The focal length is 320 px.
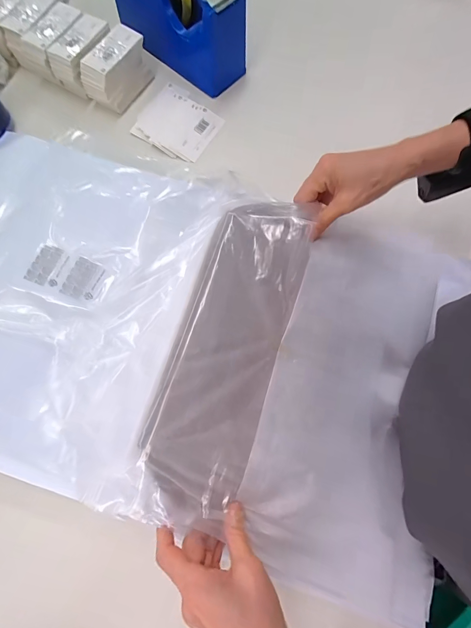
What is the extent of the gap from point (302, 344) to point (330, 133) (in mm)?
588

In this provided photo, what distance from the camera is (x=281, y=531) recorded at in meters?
0.28

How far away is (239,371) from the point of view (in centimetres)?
29.9

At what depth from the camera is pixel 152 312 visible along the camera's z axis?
1.087 feet

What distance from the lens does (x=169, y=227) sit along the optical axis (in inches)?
14.68

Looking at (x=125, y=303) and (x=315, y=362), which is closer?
(x=315, y=362)

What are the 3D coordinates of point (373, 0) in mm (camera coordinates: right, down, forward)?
(223, -508, 524)

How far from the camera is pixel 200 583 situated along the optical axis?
0.23 m

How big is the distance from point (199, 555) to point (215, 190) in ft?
1.21

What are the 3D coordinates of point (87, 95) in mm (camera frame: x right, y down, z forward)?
(-206, -303, 446)

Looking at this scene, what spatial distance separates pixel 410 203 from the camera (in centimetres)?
38.6

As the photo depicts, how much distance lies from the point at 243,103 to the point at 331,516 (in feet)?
1.85

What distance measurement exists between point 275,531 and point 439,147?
380 mm

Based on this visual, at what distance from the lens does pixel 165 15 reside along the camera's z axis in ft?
1.42

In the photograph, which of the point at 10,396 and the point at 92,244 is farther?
the point at 92,244

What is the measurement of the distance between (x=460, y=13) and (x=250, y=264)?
0.62 meters

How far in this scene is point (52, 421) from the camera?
32.8 cm

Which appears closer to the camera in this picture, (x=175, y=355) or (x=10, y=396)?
(x=175, y=355)

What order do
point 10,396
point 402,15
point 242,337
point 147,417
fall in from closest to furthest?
point 147,417, point 242,337, point 10,396, point 402,15

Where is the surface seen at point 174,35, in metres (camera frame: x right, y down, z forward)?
(-0.086, -0.391, 0.453)

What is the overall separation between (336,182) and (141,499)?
1.141 feet

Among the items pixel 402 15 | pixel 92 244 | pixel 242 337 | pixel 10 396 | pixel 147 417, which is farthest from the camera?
pixel 402 15

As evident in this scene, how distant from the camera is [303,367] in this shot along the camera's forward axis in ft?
1.00
